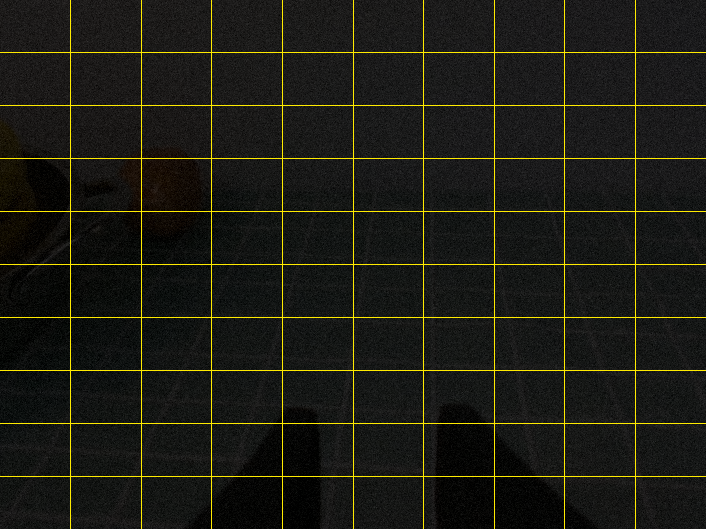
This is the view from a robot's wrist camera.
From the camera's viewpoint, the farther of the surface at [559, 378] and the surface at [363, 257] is the surface at [363, 257].
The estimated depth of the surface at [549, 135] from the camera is 21.6 inches.
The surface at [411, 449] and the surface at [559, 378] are 3.8 inches apart.
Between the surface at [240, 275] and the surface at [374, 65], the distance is 7.6 inches.
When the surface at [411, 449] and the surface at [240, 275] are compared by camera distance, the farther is the surface at [240, 275].
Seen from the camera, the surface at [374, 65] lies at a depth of 20.8 inches.
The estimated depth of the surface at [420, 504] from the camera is 12.0 inches.
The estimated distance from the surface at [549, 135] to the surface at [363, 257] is 7.4 inches.
